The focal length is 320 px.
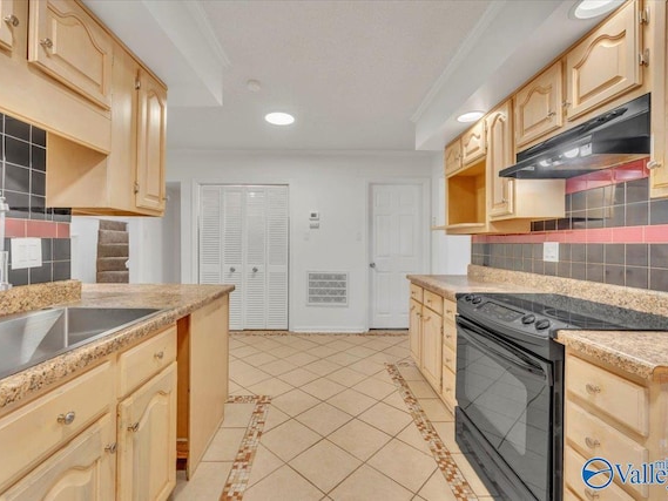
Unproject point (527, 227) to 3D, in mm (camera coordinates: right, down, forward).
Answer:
(1327, -162, 2256)

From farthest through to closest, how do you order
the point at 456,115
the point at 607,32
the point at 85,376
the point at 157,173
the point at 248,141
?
the point at 248,141 → the point at 456,115 → the point at 157,173 → the point at 607,32 → the point at 85,376

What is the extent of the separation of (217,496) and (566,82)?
8.29 ft

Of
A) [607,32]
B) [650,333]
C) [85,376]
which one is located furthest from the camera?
[607,32]

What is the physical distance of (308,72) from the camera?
2.22m

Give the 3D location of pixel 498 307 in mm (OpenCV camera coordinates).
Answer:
(784, 274, 1569)

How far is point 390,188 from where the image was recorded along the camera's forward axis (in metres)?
4.24

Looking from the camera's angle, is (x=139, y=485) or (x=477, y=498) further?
(x=477, y=498)

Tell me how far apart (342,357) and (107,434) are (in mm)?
2498

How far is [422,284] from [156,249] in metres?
4.01

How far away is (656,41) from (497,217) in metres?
1.15

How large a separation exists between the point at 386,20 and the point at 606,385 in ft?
6.11

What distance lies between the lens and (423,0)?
1598mm

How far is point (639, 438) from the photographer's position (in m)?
0.88

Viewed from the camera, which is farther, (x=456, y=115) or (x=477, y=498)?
(x=456, y=115)

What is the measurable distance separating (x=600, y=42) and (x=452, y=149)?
1.43m

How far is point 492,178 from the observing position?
218cm

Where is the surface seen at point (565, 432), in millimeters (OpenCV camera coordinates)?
(789, 621, 1126)

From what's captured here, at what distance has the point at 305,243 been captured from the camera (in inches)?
164

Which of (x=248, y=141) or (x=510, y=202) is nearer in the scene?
(x=510, y=202)

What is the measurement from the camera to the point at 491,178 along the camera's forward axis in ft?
7.17

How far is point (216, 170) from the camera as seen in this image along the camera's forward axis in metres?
4.09

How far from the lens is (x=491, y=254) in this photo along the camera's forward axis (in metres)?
2.78
